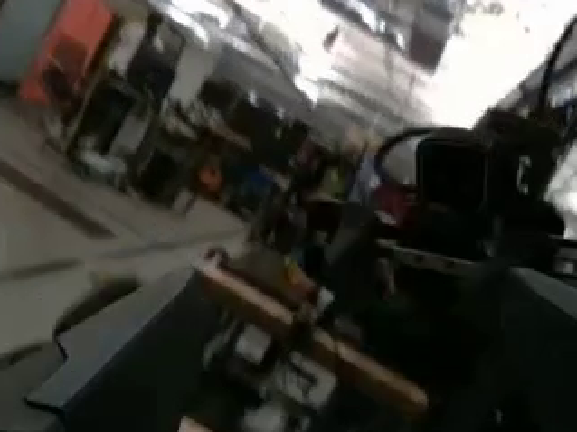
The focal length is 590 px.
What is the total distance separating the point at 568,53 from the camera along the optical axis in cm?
276.7

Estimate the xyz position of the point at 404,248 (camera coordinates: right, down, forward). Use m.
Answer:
(0.070, 0.020, 0.355)

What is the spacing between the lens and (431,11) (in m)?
4.417

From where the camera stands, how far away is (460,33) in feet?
14.932

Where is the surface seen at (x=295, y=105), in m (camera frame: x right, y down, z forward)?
(0.073, -1.046, 5.526)

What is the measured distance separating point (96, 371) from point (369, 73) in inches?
214.51

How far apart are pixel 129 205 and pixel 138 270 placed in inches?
62.10

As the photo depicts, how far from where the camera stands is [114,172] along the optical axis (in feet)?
19.280

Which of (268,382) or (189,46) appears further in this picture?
(189,46)

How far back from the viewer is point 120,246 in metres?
4.515

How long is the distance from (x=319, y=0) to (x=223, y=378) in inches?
145.34

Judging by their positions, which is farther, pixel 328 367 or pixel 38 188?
pixel 38 188

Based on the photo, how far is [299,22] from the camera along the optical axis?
5321 millimetres

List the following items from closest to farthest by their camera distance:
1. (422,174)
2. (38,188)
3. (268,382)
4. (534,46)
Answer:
1. (422,174)
2. (268,382)
3. (534,46)
4. (38,188)

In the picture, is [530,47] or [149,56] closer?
[530,47]

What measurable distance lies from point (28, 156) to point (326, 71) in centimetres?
288.4

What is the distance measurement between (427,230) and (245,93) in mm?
5367

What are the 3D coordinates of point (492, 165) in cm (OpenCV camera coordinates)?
(12.2, -3.0, 34.4)

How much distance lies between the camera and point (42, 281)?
3.275 metres

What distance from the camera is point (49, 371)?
6.7 centimetres

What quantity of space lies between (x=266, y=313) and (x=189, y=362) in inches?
65.36

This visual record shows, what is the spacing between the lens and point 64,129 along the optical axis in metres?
5.785

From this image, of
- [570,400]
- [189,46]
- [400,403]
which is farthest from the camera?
[189,46]
